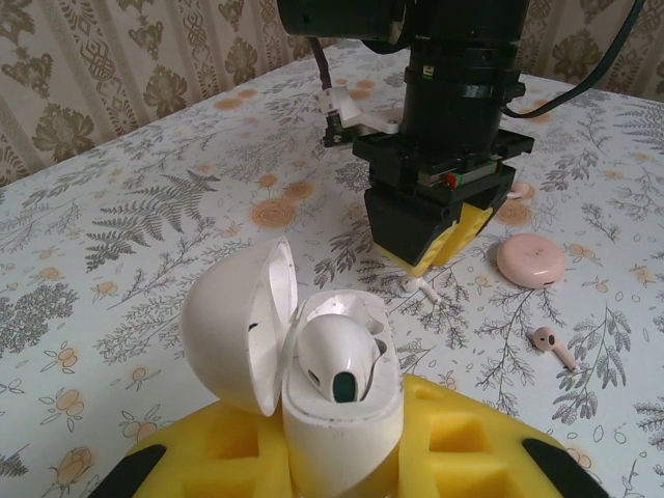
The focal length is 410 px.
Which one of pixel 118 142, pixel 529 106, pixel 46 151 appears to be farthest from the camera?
pixel 529 106

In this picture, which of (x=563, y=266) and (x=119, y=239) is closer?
(x=563, y=266)

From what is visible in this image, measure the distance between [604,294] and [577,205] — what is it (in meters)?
0.111

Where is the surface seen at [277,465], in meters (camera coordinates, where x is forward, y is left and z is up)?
(0.063, 0.009, -0.034)

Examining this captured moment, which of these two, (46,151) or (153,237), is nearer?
(153,237)

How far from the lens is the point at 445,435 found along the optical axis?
2.80 inches

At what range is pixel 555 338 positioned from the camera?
260mm

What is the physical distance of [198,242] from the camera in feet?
1.173

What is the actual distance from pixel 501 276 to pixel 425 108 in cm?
15.8

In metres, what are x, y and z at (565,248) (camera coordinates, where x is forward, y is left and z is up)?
(0.336, -0.193, 0.001)

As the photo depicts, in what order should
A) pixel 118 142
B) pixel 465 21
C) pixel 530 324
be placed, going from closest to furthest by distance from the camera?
1. pixel 465 21
2. pixel 530 324
3. pixel 118 142

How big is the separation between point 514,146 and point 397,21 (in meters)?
0.100

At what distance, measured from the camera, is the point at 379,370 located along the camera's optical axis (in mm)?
72

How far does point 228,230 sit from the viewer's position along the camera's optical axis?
367 millimetres

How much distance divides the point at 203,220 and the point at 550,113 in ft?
1.474

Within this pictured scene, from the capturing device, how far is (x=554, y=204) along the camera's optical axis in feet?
1.248

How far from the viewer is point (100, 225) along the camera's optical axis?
37.8cm

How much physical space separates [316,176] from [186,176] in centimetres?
14.2

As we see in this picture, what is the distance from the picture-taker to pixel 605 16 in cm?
56.2

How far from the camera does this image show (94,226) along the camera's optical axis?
378mm

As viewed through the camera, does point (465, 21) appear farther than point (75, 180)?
No

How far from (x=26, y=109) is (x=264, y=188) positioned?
0.900 feet

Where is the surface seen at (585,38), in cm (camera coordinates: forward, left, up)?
(59.0, -36.9, 31.1)
